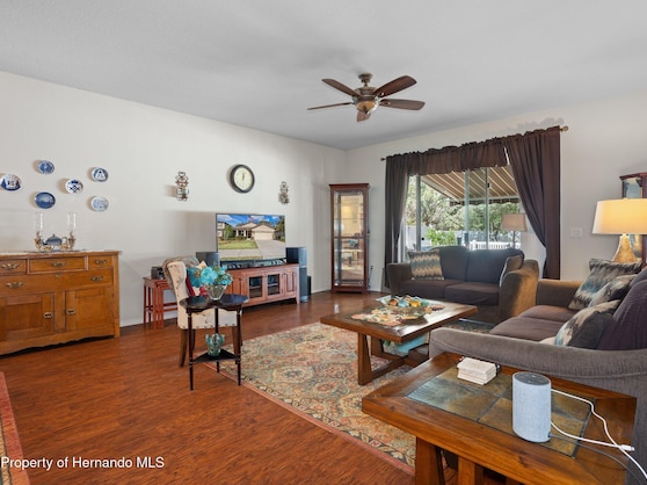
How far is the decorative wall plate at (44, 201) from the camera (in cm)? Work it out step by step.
Endpoints: (33, 200), (56, 200)
Actual size ~ 23.8 cm
Size in pixels = 56 - 33 = 23 px
Focal length ~ 350 px
Distance from the camera = focal length * actual size / size in pixels = 350 * 23.8 / 23 = 362.2 cm
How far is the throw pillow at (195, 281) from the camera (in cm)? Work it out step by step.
Endpoints: (198, 262), (197, 295)
Actual size ~ 28.0 cm
Size in pixels = sqrt((198 - 197)**2 + (295 - 262)**2) = 33 px
Distance from the camera = focal length * actual size / size in pixels = 350 * 28.0 / 33 = 297.0 cm
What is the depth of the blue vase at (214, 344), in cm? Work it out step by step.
Endpoints: (215, 332), (215, 356)
Actual size ~ 18.1 cm
Size in pixels = 356 - 332 = 24 px
Distance from the camera = focal length * actual size / size in pixels = 350 * 18.1 / 24 = 264.0 cm
